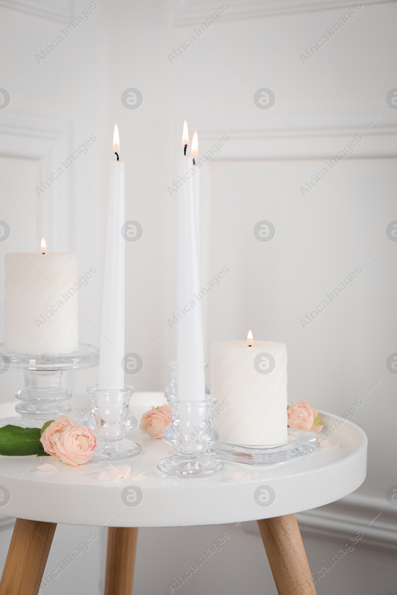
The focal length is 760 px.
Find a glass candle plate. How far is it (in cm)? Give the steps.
Location: (269, 451)
Edge pixels: (207, 451), (316, 443)
Apparent size = √((316 − 207)² + (451 − 443)²) = 109 px
True size ≈ 10.7 cm
Depth = focal length × true size / apparent size = 760 × 10.7 / 109 = 74.6 cm
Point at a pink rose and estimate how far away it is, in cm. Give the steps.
Location: (75, 445)
Edge pixels: (59, 457), (93, 432)
Apparent size = √((93 − 59)² + (457 − 432)²) = 42 px
True size ≈ 4.0 cm
Depth = focal length × true size / apparent size = 760 × 4.0 / 42 = 72.4 cm
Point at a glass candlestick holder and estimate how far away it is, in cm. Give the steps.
Location: (191, 439)
Edge pixels: (189, 476), (192, 400)
Apparent size = √((192 − 189)² + (476 − 400)²) = 76 px
True size ≈ 7.0 cm
Depth = focal length × true size / apparent size = 760 × 7.0 / 76 = 70.0 cm
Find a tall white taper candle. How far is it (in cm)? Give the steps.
Location: (189, 287)
Edge pixels: (184, 122), (191, 399)
Apparent size = √((191 − 184)² + (399 − 122)²) = 277 px
True size ≈ 23.8 cm
Depth = focal length × true size / apparent size = 760 × 23.8 / 277 = 65.3 cm
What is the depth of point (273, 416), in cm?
73.1
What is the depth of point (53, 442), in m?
0.736
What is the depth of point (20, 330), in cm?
83.1
